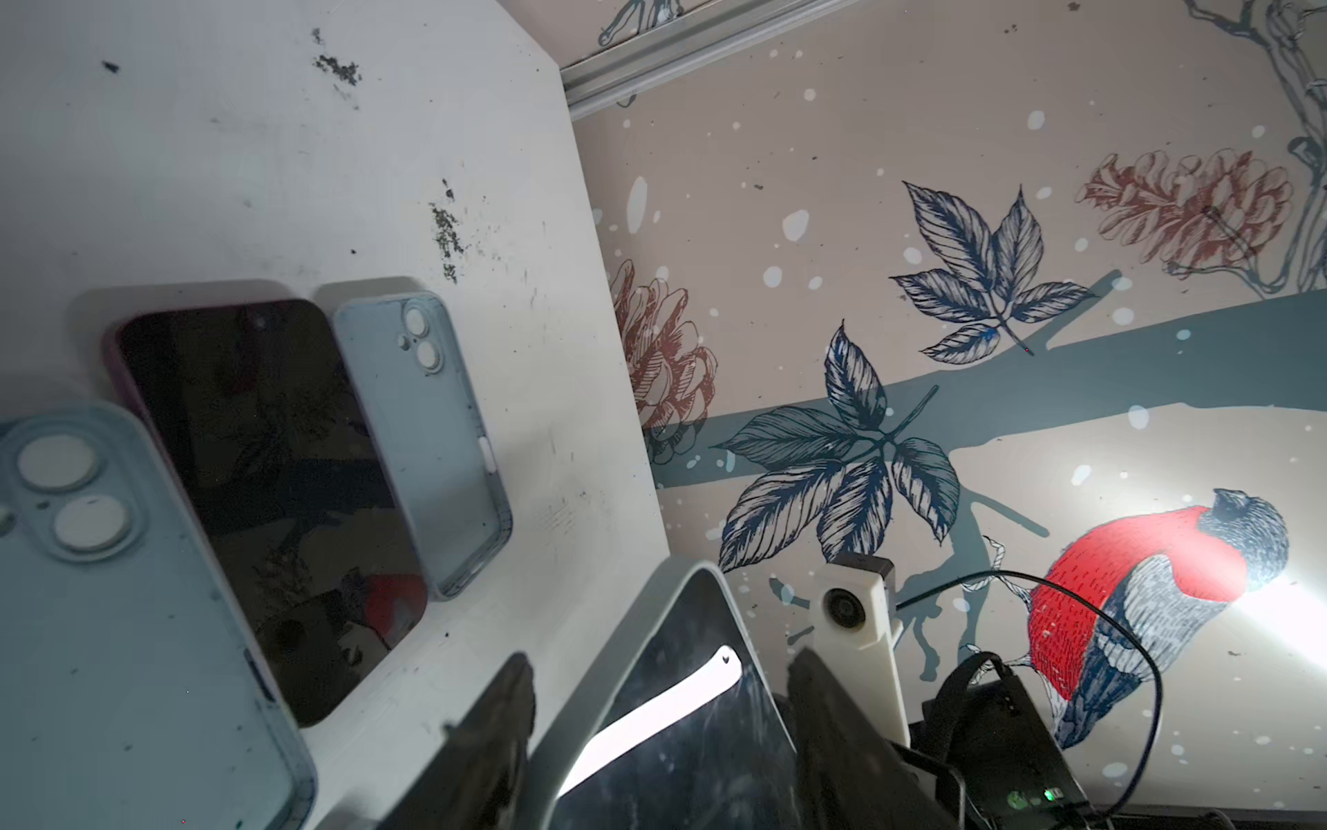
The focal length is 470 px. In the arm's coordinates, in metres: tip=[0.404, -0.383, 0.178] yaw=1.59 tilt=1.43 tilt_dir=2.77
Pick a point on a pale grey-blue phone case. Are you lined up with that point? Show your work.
Pale grey-blue phone case: at (145, 727)
Spot straight below the gripper: (587, 681)
Offset right in the image ≈ 0.000 m
Offset up in the image ≈ 0.000 m
Image right, in the arm's axes = (cos(yaw), sin(yaw)) = (cos(1.59), sin(1.59)) = (-0.019, 1.000)
Image up, in the arm's axes = (-sin(yaw), cos(yaw)) = (-1.000, -0.019)
Move = offset right × image right + offset up × image up = 0.000 × (-0.019, 1.000) + 0.000 × (-1.000, -0.019) = (0.000, 0.000) m
New position = tip + move = (0.404, -0.383) + (0.000, 0.000) = (0.404, -0.383) m
Distance to move = √(0.000² + 0.000²) = 0.000 m
Lined up (within 0.02 m)? 0.000 < 0.02, so yes
